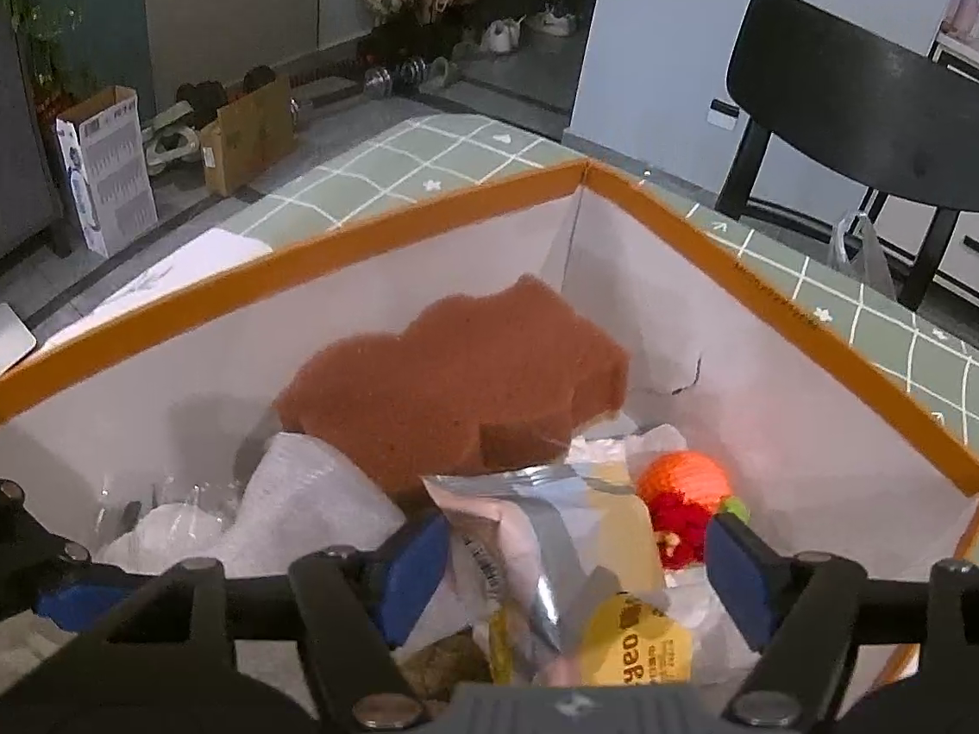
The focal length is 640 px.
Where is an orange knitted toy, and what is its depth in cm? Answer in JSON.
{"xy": [692, 475], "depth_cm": 25.0}
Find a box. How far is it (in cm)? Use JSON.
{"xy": [97, 133], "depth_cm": 108.3}
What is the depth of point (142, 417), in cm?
17.7
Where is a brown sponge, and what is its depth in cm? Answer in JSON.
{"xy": [491, 382], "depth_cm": 21.4}
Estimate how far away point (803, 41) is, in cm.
66.8
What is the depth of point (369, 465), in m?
0.188
